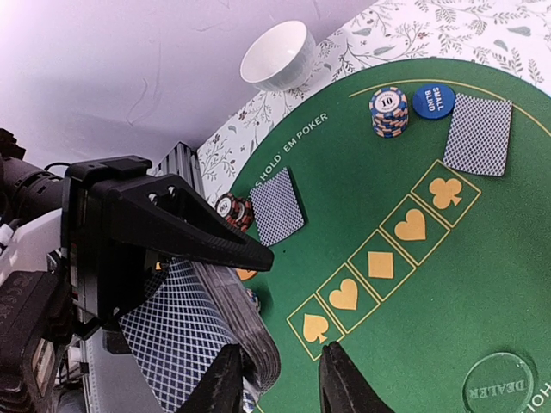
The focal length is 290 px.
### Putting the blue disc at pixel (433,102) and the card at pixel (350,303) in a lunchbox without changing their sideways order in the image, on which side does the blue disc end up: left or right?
right

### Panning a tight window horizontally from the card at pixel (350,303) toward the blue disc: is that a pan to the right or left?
right

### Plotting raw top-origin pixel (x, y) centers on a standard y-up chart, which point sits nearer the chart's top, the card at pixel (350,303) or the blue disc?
the card

